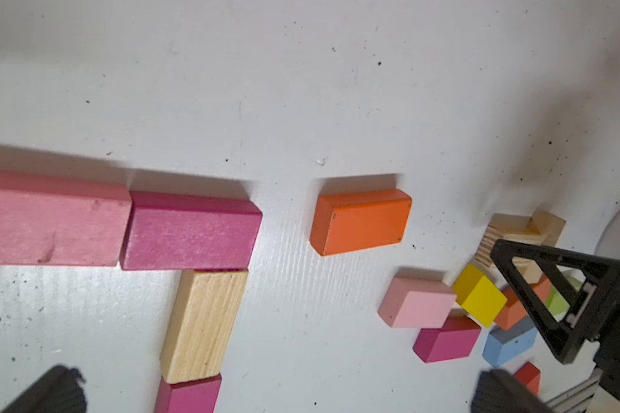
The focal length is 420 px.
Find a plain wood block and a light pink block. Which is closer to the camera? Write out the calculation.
Plain wood block: pixel (211, 292), depth ≈ 20.0 cm
Light pink block: pixel (416, 303), depth ≈ 28.9 cm
Compare the depths: 20.0 < 28.9
Answer: plain wood block
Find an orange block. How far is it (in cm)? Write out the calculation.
Pixel: (359, 221)
Edges: (358, 193), (363, 249)
Span in pixels = √((363 - 358)² + (249 - 193)²) = 56 px
Actual span ≈ 3.3 cm
Depth = focal length · actual span / span in pixels = 420 · 3.3 / 56 = 24.8 cm
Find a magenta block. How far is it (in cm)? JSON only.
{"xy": [186, 400], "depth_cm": 21.5}
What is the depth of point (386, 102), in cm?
23.1
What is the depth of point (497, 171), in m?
0.308
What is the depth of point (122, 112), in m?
0.164
